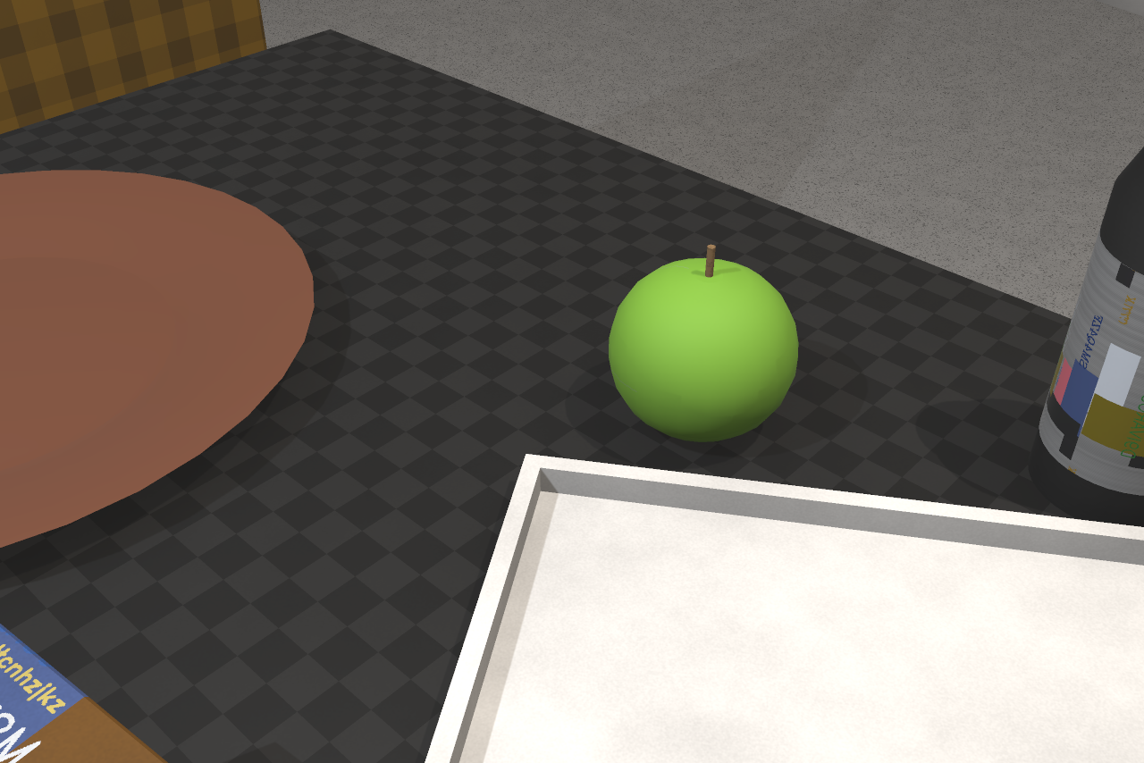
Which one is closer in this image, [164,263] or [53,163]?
[164,263]

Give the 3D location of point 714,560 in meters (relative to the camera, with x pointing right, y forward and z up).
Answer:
(0.041, 0.332, -0.051)

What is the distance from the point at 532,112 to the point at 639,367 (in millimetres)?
276

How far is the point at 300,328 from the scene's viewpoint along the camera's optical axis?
0.402 meters

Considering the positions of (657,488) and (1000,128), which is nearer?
(657,488)

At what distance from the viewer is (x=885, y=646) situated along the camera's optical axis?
30.7 centimetres

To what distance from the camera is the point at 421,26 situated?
3318 mm

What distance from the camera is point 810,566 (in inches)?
13.00

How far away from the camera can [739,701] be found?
0.959 ft

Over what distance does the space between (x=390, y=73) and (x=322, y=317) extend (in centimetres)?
24.1

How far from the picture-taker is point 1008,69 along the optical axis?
307.1 cm

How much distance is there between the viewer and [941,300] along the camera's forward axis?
449mm

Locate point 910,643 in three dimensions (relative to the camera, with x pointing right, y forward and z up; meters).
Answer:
(0.090, 0.308, -0.070)

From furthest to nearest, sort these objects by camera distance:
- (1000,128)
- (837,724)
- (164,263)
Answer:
(1000,128) > (164,263) > (837,724)

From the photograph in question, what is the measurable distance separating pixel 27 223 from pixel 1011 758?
414 millimetres

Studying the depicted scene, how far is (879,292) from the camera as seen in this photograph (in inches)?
17.85

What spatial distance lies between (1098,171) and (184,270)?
8.382 ft

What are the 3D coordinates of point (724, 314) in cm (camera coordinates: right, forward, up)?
(4.5, 34.6, 2.0)

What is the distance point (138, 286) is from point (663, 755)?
28.3 centimetres

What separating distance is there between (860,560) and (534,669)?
0.100m

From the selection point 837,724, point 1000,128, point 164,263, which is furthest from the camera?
point 1000,128

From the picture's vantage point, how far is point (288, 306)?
0.416 meters

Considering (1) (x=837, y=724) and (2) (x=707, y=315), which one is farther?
(2) (x=707, y=315)
